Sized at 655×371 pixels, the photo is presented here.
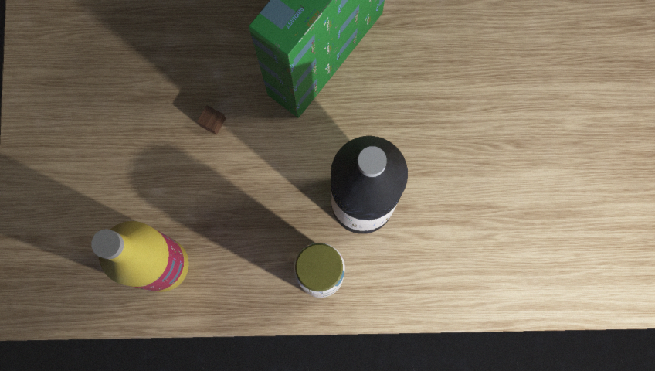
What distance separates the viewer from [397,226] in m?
1.216

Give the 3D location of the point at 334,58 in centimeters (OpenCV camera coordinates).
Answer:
(0.9, -17.2, 117.9)

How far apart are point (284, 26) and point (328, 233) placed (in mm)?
354

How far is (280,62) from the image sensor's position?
1.008 m

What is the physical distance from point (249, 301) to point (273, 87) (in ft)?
0.966

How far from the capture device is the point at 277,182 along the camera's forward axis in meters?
1.227

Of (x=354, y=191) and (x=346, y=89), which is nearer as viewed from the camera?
(x=354, y=191)

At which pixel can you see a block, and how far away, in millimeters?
[212,120], 1215 millimeters

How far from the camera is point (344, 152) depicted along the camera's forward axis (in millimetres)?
981

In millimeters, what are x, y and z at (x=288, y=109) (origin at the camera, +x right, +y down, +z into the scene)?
(-55, -107, 1232)

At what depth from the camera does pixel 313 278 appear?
105.7cm

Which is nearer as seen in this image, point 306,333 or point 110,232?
point 110,232

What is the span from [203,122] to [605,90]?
1.878 feet

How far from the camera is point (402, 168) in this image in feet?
3.217

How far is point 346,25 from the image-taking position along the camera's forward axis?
3.648ft

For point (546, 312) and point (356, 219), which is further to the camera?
point (546, 312)

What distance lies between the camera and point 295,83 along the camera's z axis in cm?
107.9

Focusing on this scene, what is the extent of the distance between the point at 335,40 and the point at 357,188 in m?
0.246
